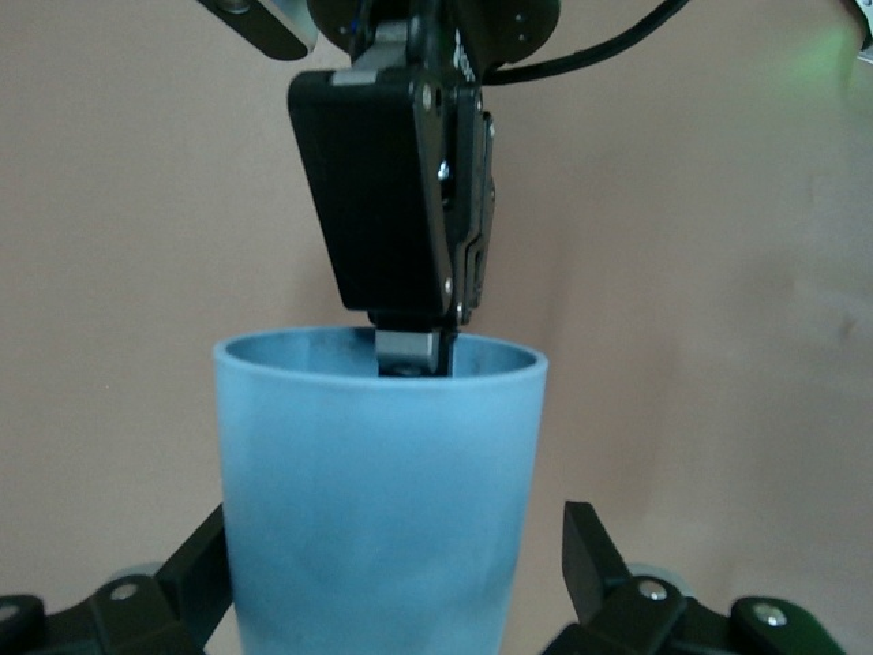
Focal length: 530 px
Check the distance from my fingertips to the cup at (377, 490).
Distance is 2.5 in.

